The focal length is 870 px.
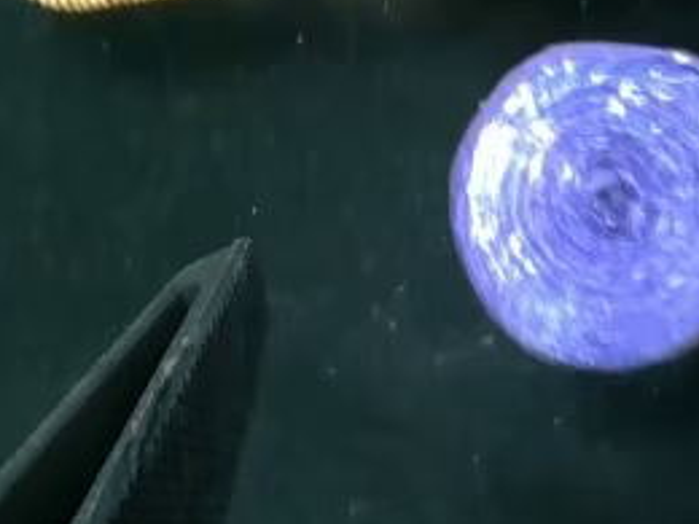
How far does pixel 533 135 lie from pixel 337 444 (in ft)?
0.490

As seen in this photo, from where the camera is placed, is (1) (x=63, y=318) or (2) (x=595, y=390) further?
(1) (x=63, y=318)

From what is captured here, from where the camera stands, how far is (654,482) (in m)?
0.264

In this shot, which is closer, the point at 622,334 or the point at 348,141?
the point at 622,334

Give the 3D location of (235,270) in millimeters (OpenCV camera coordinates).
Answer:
(-14, 1, 115)

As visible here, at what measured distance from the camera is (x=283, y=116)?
282mm

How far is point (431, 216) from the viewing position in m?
0.275

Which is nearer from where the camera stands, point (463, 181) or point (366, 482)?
point (463, 181)

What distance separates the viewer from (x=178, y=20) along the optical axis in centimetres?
28.7

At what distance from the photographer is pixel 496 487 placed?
27.2 centimetres

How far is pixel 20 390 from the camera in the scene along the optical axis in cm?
29.6

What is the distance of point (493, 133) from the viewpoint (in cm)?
16.3

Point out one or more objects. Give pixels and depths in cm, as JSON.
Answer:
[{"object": "grey roll", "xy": [611, 205], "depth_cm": 15.9}]

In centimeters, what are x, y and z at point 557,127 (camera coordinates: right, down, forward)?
(3.9, -2.5, 16.0)

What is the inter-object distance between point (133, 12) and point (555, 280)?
18.5 cm

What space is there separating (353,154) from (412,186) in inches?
0.83

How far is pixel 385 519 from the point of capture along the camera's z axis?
0.911ft
